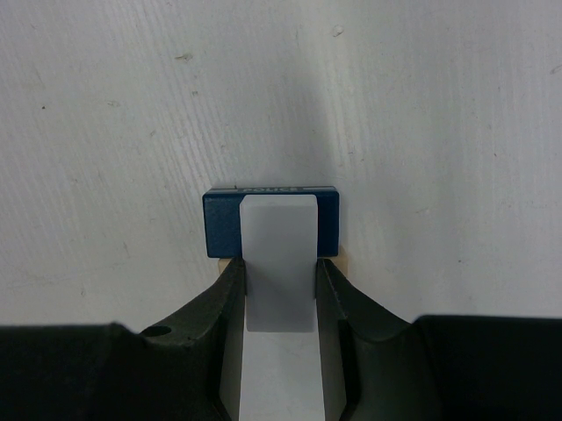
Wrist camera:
Looking from the camera, where would a wedge on the tan block at (343, 260) stop it from drifting sideways into the blue block at (224, 224), left or right?
Answer: left
Which way, right or left, should the view swing so the shot moves off the blue block at (224, 224) and onto the tan block at (343, 260)?
Answer: right
